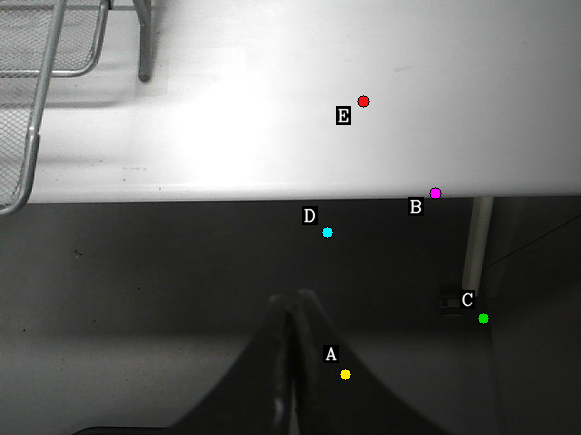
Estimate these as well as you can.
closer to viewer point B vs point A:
point A
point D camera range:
1.136 m
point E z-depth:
0.420 m
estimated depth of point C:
1.046 m
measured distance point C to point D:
0.417 m
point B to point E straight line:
0.110 m
